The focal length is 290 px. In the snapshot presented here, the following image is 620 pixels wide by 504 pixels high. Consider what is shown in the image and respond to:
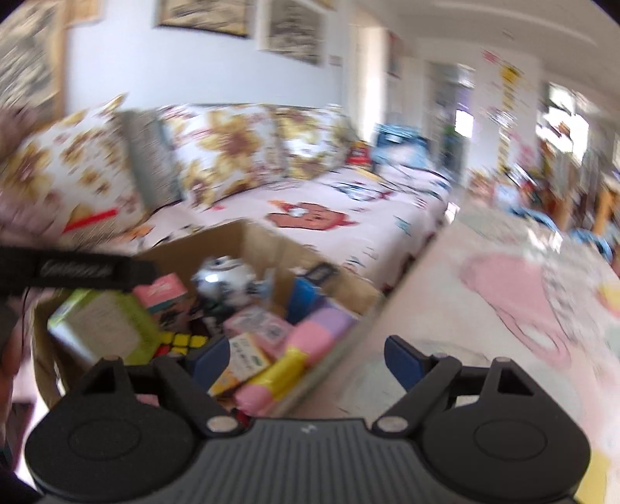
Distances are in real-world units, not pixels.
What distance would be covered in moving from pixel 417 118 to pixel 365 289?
3962 millimetres

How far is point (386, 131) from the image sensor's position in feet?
5.533

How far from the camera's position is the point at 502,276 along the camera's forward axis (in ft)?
1.302

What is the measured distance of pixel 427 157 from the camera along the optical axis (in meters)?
1.559

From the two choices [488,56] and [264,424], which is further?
[488,56]

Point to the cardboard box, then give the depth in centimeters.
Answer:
(271,244), 33.9 centimeters

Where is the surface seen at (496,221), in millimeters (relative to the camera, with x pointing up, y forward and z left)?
(140, 667, -515)

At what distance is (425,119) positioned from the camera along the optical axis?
3.390 meters

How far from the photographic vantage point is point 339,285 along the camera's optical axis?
0.301 metres

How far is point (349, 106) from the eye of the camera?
1.860 meters

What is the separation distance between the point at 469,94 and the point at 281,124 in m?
3.491

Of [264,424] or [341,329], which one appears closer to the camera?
[264,424]

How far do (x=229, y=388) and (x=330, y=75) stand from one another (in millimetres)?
1969

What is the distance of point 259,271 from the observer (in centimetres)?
36.3

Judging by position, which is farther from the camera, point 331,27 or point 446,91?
point 446,91

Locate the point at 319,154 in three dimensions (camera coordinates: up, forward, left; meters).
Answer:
(0.521, 1.206, -0.046)

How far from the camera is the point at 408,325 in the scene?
0.296 m

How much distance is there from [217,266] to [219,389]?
0.113m

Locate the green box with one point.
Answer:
(105, 325)
